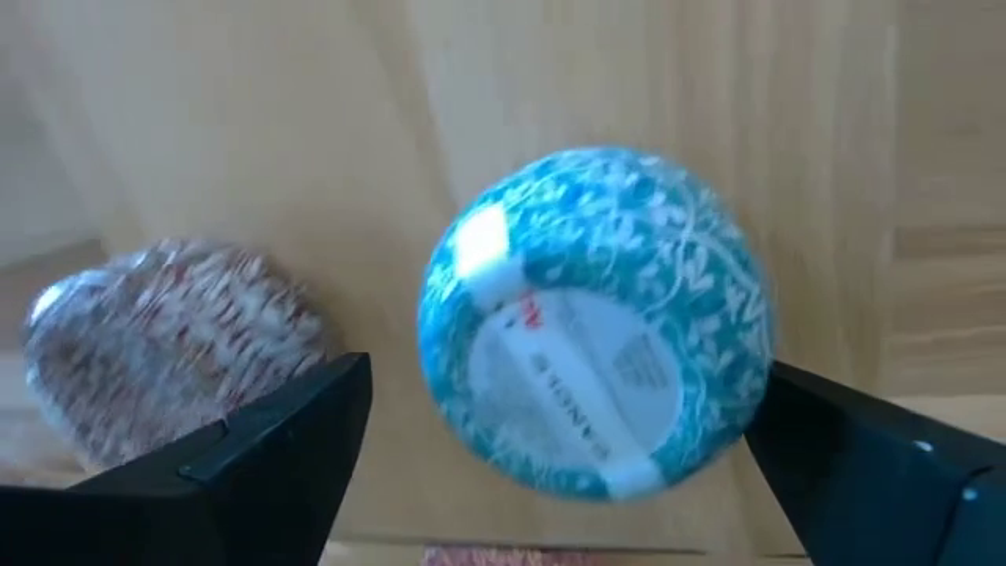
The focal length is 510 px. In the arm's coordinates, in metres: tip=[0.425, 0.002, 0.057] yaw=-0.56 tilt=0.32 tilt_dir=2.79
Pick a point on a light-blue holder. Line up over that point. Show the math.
Light-blue holder: pixel (598, 321)
Where the gripper would land: (561, 367)
Error right in the image ≈ 0.011 m
Error up in the image ≈ 0.027 m
Image right, in the arm's axes = (cos(yaw), sin(yaw)) = (cos(-0.56), sin(-0.56)) = (0.847, -0.531)
Image up, in the arm's axes = (-sin(yaw), cos(yaw)) = (0.531, 0.847)
Move = error right × image right + error up × image up = 0.011 × (0.847, -0.531) + 0.027 × (0.531, 0.847) = (0.024, 0.017) m
New position = tip + move = (0.425, 0.002) + (0.024, 0.017) = (0.449, 0.019) m
Distance to move = √(0.024² + 0.017²) = 0.029 m
Lined up before the move (within 0.02 m)? 0.029 ≥ 0.02, so no
